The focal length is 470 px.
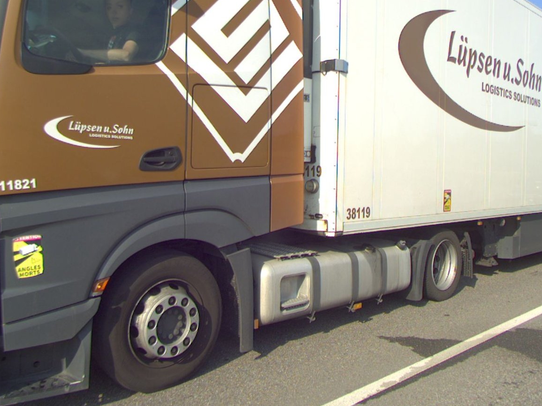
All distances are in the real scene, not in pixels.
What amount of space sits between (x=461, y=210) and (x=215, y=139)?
356 centimetres

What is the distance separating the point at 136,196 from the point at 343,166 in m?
2.03

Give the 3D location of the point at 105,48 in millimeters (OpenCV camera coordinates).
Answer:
(-1081, -965, 2961)

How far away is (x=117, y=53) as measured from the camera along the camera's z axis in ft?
9.82

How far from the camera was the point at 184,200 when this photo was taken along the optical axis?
3.19 metres

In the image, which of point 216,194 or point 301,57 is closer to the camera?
point 216,194

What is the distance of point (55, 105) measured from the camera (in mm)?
2639

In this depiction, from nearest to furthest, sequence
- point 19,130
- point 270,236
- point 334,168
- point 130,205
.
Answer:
point 19,130, point 130,205, point 334,168, point 270,236

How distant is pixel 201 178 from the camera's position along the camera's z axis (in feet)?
10.8

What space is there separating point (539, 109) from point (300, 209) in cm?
503

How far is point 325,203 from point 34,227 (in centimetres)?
247

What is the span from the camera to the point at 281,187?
3.80m

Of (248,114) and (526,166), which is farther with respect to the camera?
(526,166)

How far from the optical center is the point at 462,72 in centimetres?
549

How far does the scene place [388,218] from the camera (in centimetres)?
469

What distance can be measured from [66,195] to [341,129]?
2447 mm

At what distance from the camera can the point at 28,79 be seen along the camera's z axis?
2.53m

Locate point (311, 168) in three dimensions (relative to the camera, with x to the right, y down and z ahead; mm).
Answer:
(373, -314, 4330)

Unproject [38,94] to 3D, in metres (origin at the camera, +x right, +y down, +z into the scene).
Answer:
(-1.31, -0.59, 2.57)

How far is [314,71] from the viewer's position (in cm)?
427

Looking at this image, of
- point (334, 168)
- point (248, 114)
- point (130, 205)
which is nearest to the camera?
point (130, 205)

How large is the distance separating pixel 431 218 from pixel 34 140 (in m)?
4.09

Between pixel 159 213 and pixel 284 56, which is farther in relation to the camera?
pixel 284 56
